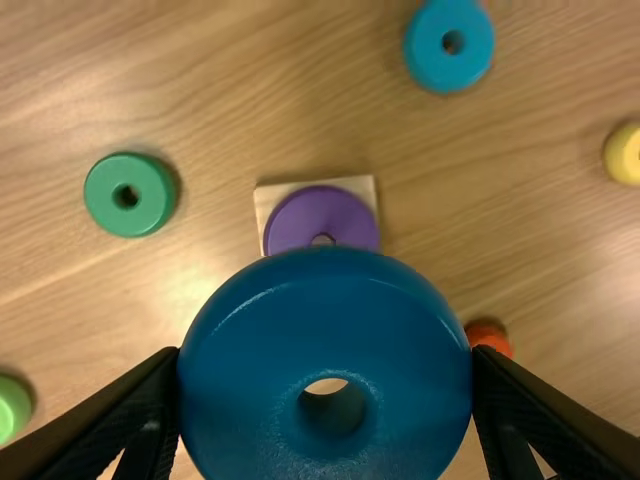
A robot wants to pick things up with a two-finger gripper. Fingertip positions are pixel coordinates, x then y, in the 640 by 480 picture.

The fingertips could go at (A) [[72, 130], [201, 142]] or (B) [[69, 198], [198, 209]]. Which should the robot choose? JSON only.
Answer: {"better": "B", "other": "misses"}

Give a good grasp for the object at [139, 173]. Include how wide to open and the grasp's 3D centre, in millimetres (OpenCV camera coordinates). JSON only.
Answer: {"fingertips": [[120, 137], [150, 249]], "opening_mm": 80, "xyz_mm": [-131, -30, 273]}

